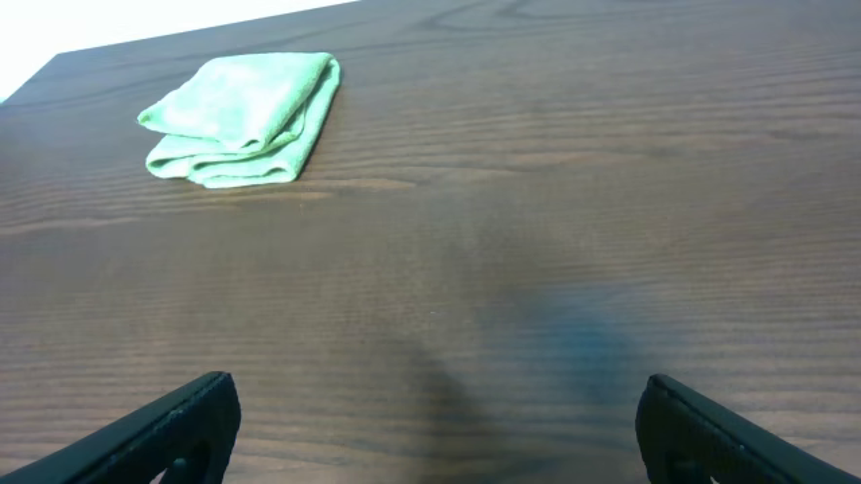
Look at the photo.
The Euclidean distance from the gripper fingertips to the cloth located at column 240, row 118 is 31.6 centimeters.
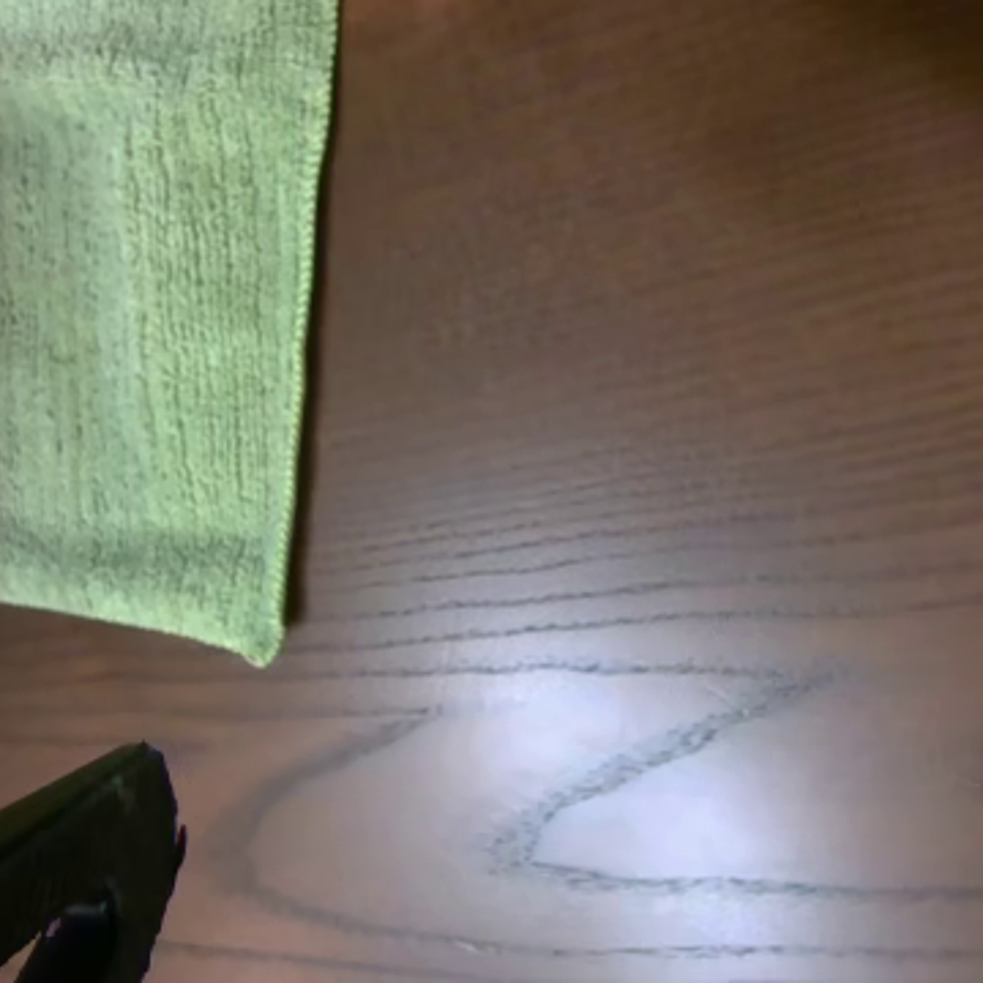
The Euclidean distance from the gripper fingertips to the cloth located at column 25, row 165 is 24.8 centimeters.
